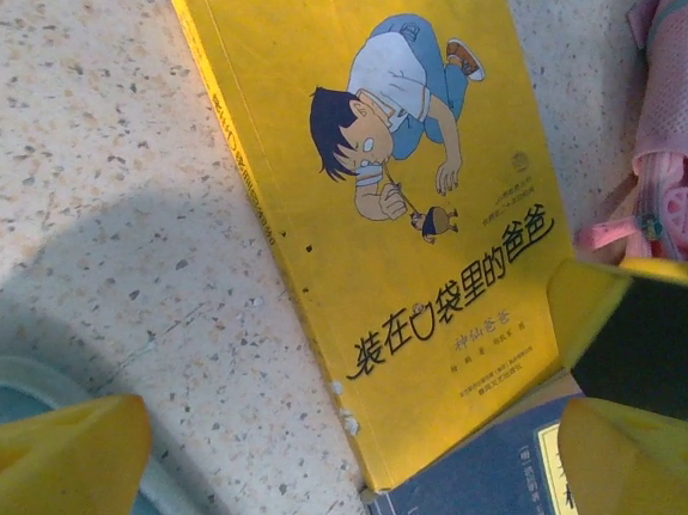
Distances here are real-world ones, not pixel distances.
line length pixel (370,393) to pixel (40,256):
5.0 inches
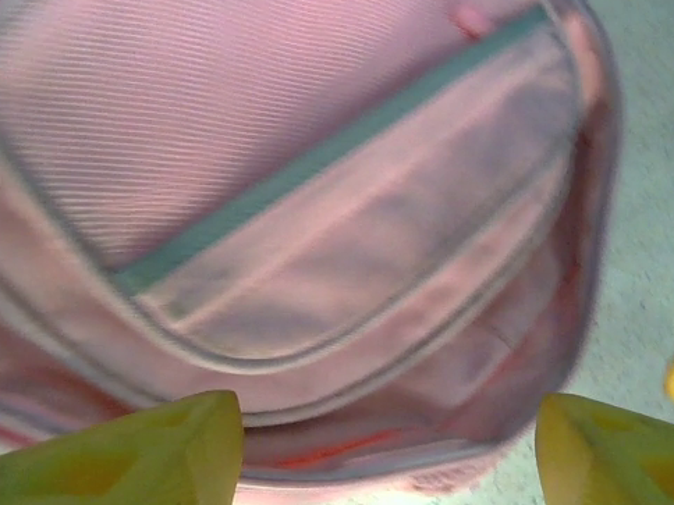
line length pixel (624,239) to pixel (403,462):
10.8 inches
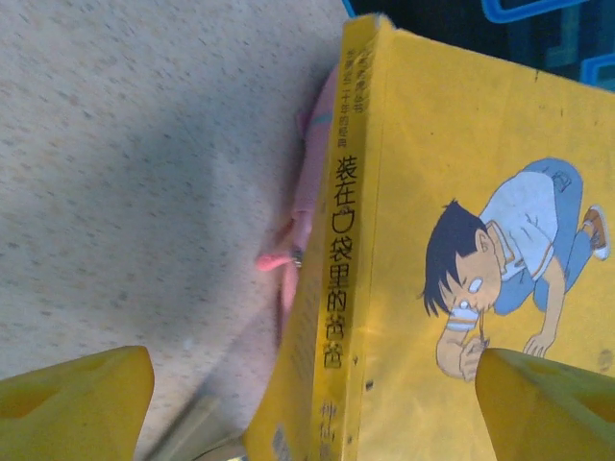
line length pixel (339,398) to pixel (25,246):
6.8 inches
